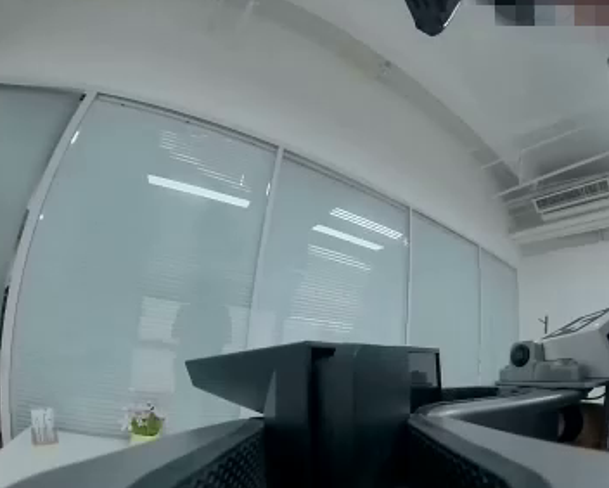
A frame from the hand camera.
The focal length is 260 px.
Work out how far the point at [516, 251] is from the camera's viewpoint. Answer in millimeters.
2648 millimeters
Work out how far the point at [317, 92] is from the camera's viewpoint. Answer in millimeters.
1805 millimeters
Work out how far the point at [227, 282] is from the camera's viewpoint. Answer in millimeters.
1248 millimeters
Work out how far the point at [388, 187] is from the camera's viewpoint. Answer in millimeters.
1863 millimeters
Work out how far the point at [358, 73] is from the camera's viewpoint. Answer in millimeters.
2070 millimeters
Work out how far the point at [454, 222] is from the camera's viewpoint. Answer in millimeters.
2135 millimeters
